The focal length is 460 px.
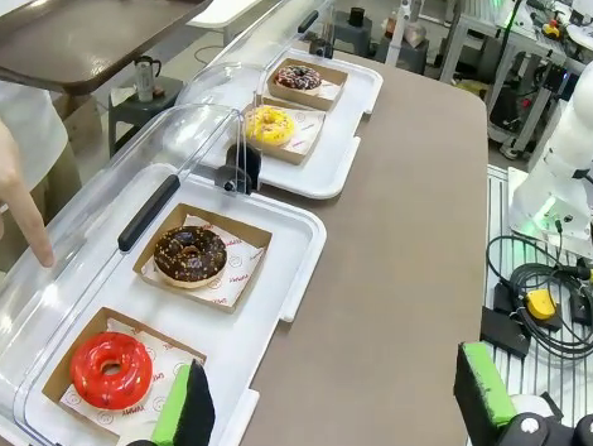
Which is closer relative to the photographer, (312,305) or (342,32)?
(312,305)

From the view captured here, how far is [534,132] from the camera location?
2.310 metres

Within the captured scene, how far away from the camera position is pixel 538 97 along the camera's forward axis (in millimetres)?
2100

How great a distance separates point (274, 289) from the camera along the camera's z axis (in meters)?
0.576

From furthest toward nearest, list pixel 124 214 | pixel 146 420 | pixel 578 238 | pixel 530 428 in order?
pixel 578 238
pixel 146 420
pixel 124 214
pixel 530 428

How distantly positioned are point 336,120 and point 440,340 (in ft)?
1.494

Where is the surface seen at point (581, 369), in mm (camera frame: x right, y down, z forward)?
(536, 274, 716)

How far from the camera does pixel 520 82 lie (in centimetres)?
248.6

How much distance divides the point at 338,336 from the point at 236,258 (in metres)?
0.168

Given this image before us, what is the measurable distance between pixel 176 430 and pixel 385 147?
0.780 m

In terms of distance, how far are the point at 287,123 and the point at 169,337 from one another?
1.432 ft

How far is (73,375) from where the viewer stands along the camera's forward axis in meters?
0.437

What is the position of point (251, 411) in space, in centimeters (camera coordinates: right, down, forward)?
(-4.7, 19.8, 45.4)

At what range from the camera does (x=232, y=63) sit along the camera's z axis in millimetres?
636

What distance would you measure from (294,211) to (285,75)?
1.181 feet

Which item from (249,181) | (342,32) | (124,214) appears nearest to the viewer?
(124,214)

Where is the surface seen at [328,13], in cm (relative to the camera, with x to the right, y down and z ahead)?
(6.7, -43.2, 87.7)

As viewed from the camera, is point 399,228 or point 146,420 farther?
point 399,228

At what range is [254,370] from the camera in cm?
48.7

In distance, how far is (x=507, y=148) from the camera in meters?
2.326

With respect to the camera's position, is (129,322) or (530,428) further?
(129,322)

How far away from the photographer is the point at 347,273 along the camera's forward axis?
0.624 m

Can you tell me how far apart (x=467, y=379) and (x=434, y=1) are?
179.83 inches
